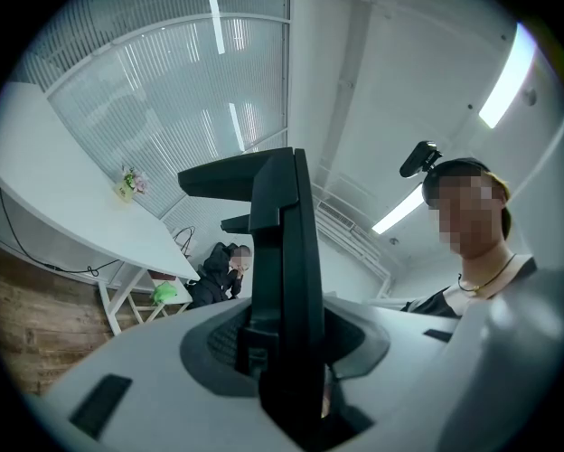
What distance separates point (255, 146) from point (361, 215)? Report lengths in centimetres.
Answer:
254.1
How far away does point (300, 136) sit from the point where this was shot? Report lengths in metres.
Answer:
1.644
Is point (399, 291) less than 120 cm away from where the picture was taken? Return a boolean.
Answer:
false
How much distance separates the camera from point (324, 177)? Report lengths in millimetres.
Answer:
2832
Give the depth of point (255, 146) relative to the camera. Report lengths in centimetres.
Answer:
123.4
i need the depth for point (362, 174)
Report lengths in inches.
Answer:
84.4
